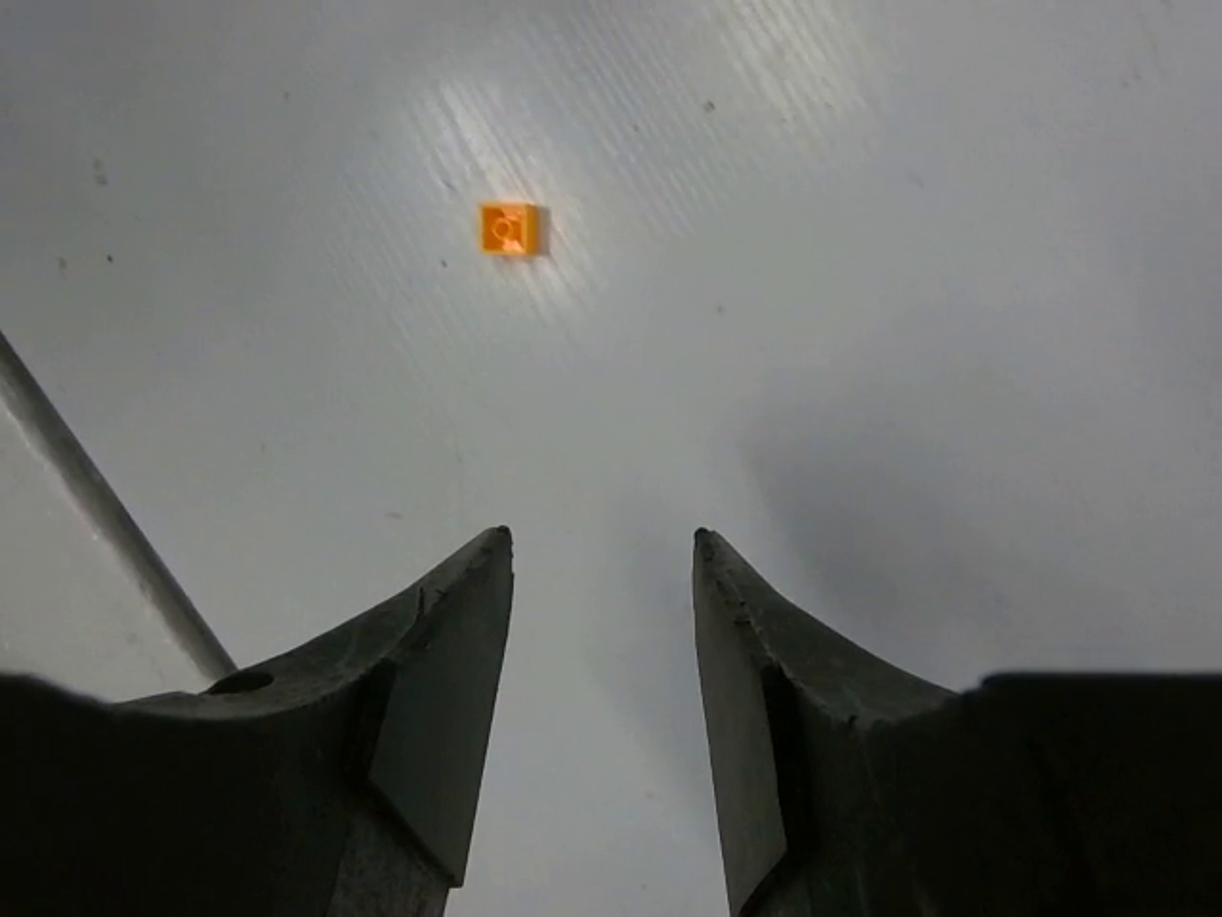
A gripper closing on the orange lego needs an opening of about 1.9 cm.
